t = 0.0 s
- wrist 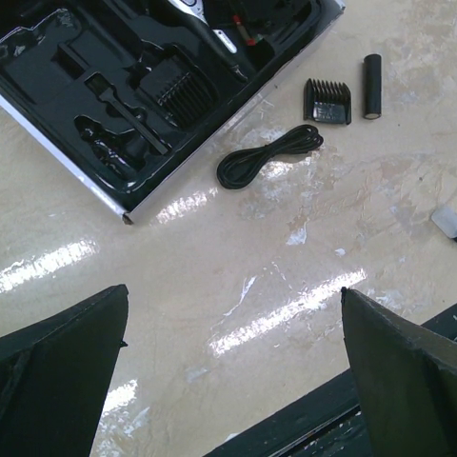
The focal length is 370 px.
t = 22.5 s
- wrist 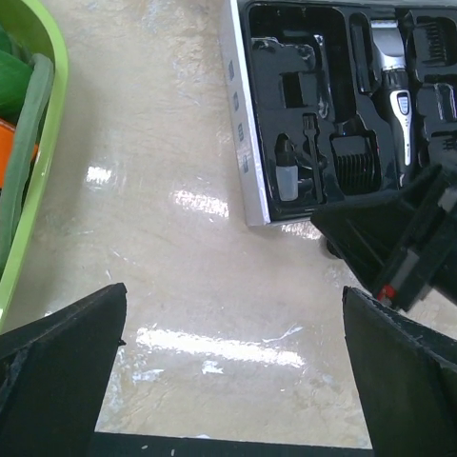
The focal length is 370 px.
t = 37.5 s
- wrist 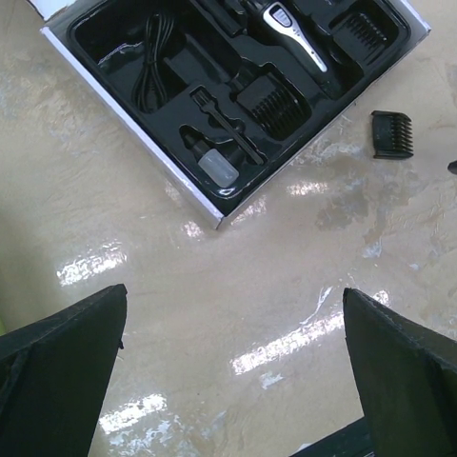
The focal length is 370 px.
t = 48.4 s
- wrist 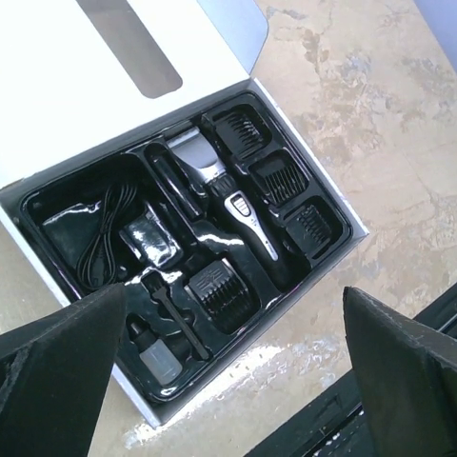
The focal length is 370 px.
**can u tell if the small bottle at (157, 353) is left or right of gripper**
left

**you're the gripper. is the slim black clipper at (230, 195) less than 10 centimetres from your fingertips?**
no

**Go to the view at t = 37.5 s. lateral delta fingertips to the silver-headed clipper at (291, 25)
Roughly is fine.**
4 centimetres right

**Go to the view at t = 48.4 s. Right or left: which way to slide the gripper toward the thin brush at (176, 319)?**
left

